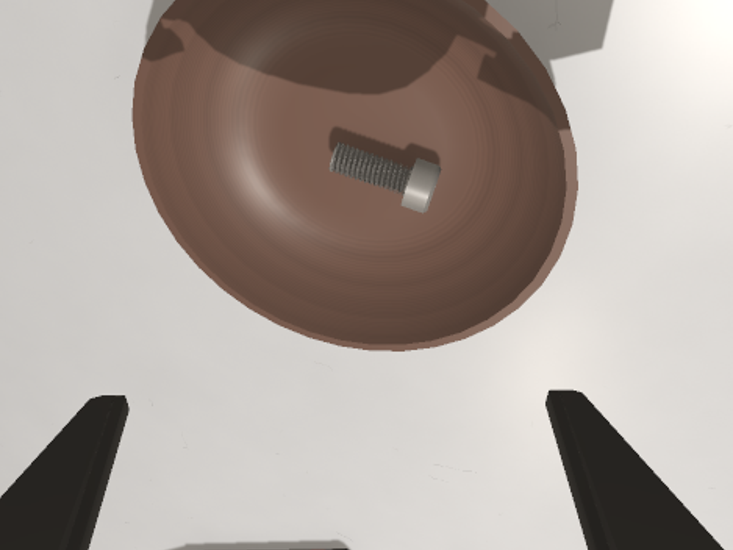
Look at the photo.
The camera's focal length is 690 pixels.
- Give me the range from the camera to the spot at 41,221. Tell me briefly.
- 0.285 m from the camera.
- Give me the range from the camera to the spot at 330,233. Tell me briefly.
- 0.244 m from the camera.
- Give me the range from the camera to the bolt @ 388,174. Tell me briefly.
- 0.212 m from the camera.
- Give me the range from the camera to the spot at 50,305. Tell me briefly.
- 0.318 m from the camera.
- Give me the range from the camera to the bowl @ 377,88. Tell me briefly.
- 0.207 m from the camera.
